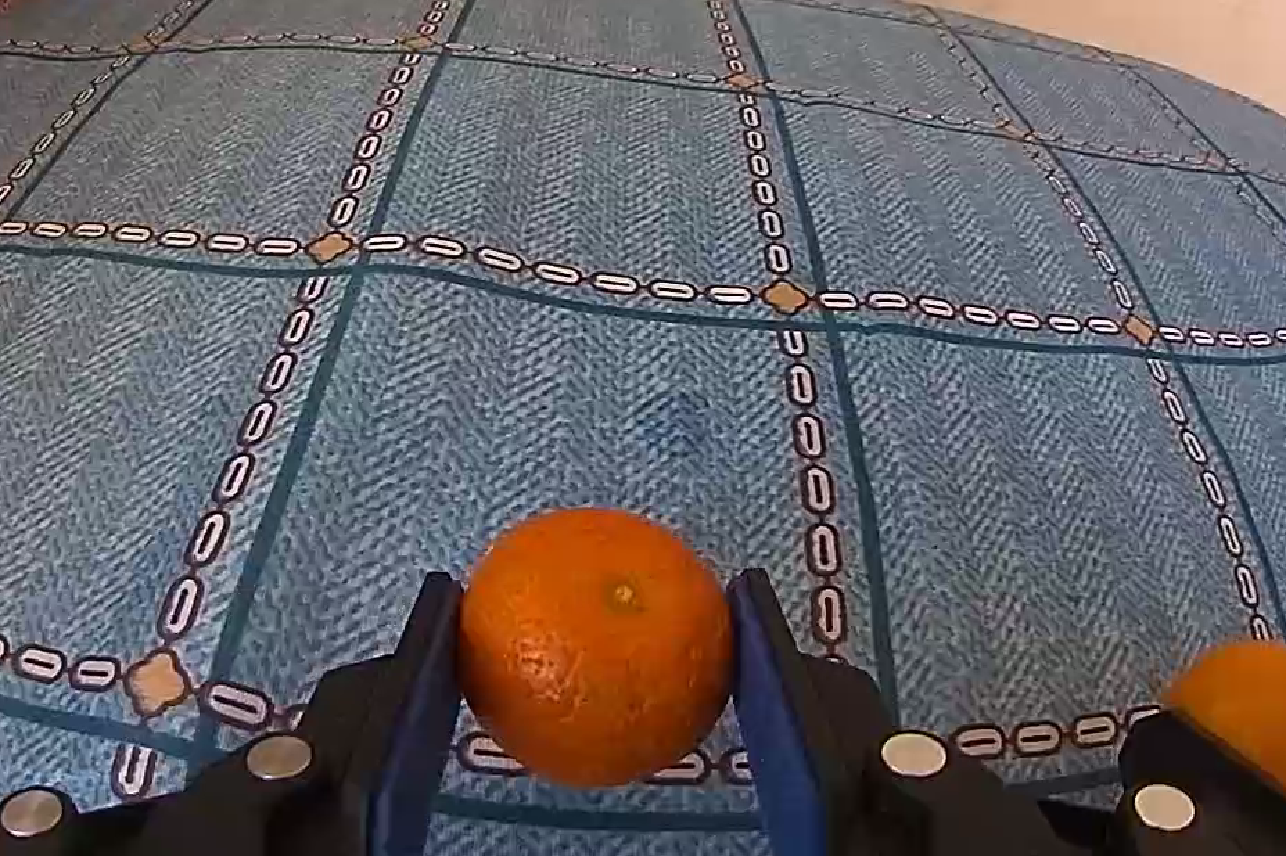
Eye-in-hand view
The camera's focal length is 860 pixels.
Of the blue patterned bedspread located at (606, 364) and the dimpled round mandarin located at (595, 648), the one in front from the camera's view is the dimpled round mandarin.
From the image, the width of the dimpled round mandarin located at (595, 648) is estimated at four centimetres.
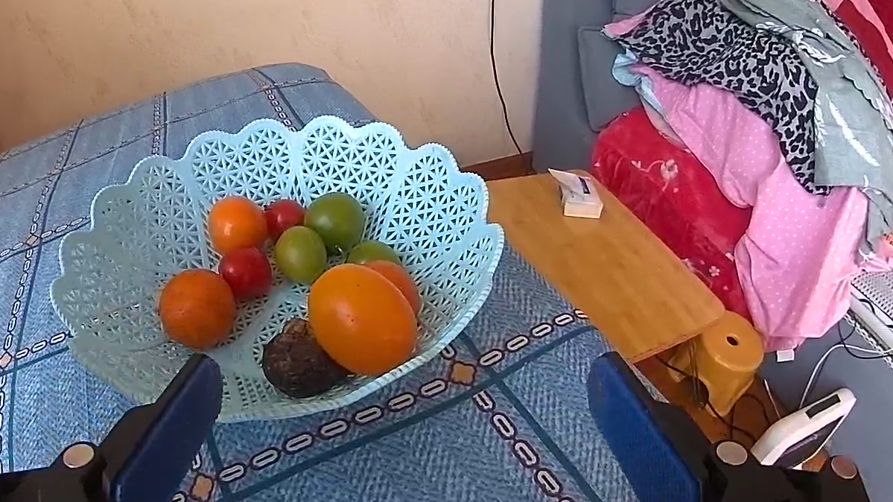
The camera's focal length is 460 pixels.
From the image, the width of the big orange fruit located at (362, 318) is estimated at four centimetres.
